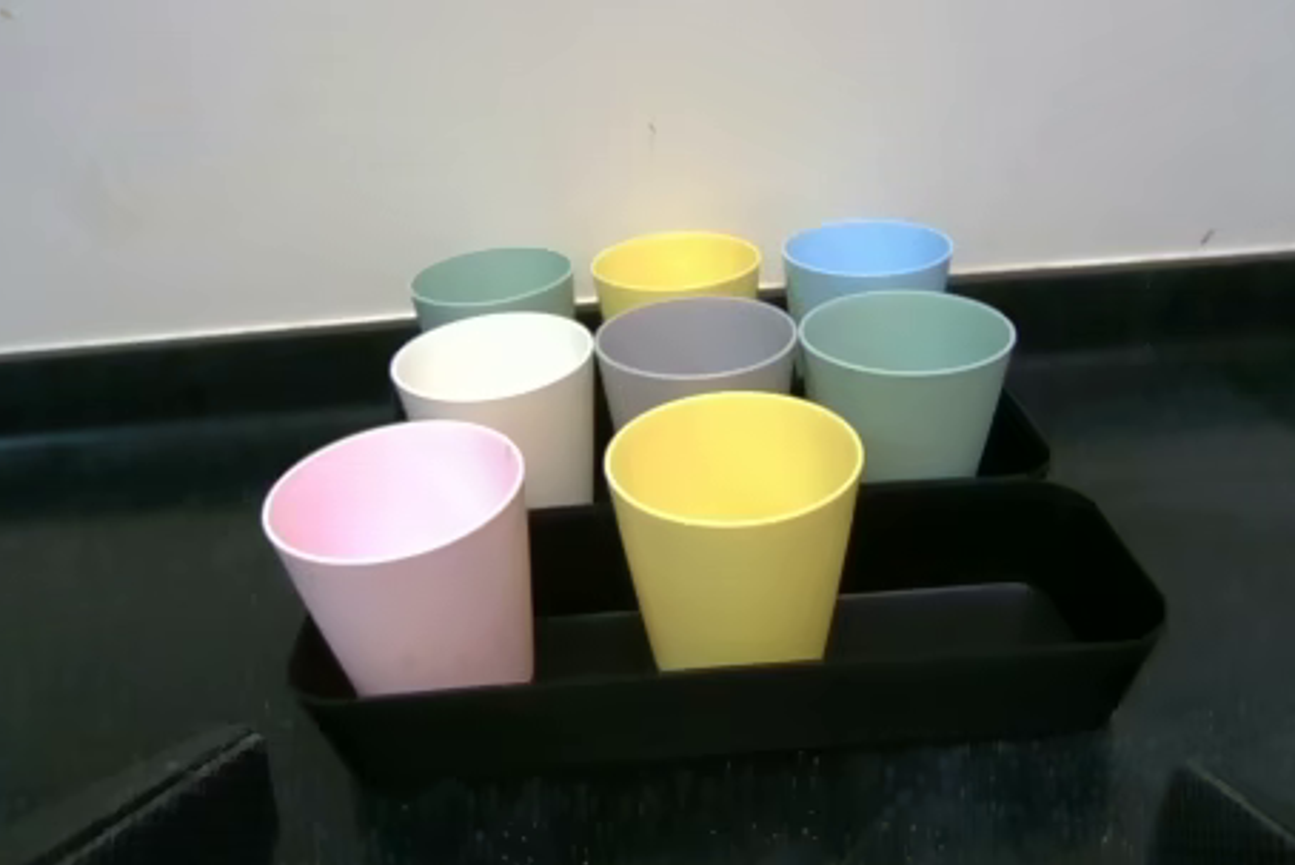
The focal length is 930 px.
Q1. Suppose the image were accidentally flipped horizontally. Would the yellow cup at (731, 466) then show up to the right or left of the pink cup at (395, 509)?
A1. left

Q2. If the yellow cup at (731, 466) were in the middle of the frame, which direction, right or left, would the camera turn to put the pink cup at (395, 509) there instead?
A2. left

Q3. Would the part of the shallow black tray at (999, 609) survive a crop that discards the left half of the image?
A3. yes

